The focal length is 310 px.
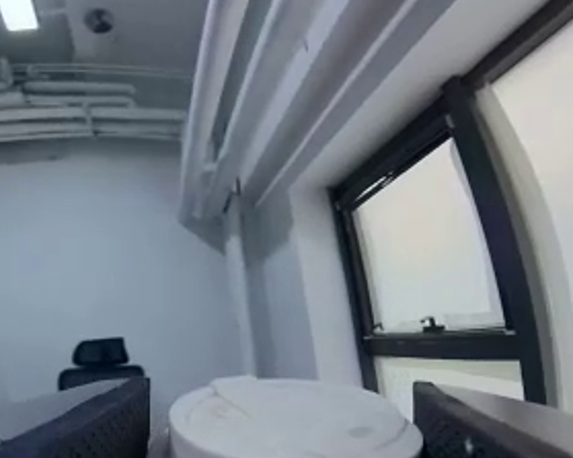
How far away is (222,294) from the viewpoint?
2511 millimetres

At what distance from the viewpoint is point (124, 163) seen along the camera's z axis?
2.533 meters

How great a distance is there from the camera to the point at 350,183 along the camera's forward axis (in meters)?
1.640

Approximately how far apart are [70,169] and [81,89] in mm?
694

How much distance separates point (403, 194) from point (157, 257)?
194.0 cm

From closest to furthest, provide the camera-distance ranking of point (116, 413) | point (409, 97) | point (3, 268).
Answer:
point (116, 413)
point (409, 97)
point (3, 268)

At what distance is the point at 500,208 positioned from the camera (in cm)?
84.8

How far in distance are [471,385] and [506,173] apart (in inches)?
30.44

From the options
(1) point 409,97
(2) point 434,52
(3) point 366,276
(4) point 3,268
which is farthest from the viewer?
(4) point 3,268

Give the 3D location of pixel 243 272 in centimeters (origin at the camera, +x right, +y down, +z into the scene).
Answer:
(-30.1, 30.4, 214.8)

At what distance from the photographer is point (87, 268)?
2.156 m

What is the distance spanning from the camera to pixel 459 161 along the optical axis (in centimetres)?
104.3

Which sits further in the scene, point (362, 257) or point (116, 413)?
point (362, 257)

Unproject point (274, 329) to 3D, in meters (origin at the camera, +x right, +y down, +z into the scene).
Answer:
(-0.080, 0.683, 2.038)

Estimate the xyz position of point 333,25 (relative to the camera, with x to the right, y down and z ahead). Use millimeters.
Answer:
(169, -706, 969)

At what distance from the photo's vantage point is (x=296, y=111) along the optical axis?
4.709 ft

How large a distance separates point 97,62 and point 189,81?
32.08 inches

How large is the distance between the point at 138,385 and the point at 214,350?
249.9cm

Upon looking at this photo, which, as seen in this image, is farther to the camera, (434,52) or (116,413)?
(434,52)

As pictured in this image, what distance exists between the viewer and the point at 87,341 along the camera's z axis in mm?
1631

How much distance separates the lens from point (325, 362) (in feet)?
4.831

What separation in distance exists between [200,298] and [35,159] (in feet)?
6.316

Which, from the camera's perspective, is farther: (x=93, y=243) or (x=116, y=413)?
(x=93, y=243)
